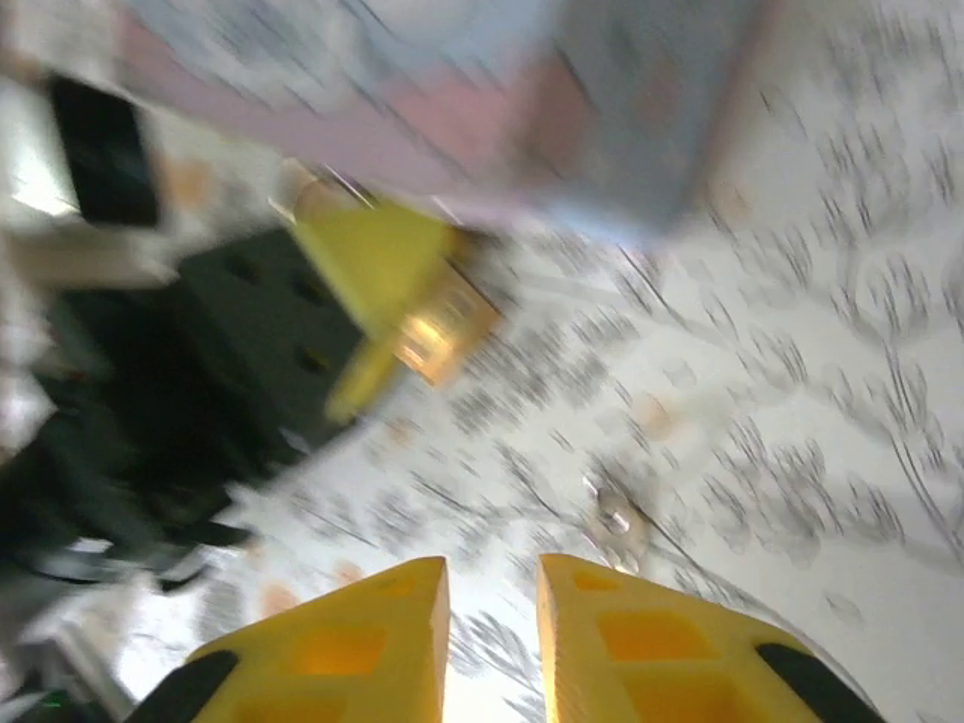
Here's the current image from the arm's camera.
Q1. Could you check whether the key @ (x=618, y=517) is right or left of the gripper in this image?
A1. Right

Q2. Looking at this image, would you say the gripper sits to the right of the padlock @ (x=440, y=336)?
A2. Yes

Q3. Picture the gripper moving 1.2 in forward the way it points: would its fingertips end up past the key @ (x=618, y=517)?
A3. No

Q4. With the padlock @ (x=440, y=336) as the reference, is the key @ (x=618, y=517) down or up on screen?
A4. Down

